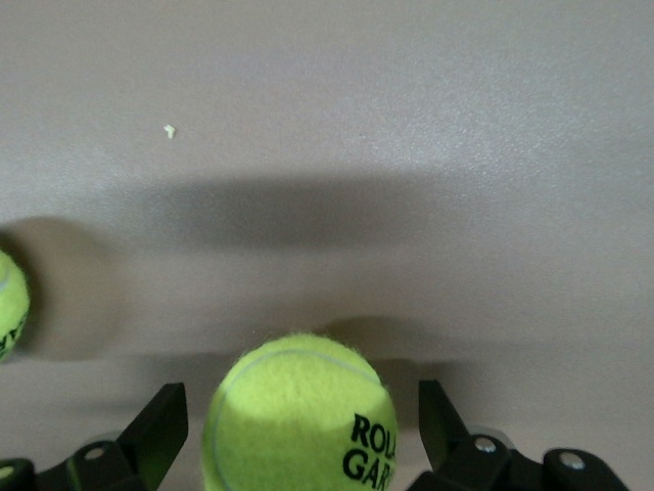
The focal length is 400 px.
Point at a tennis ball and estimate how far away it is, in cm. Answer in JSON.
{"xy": [302, 419], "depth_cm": 11.8}
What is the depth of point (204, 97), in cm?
15.6
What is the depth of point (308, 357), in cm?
13.2
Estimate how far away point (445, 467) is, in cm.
9.3
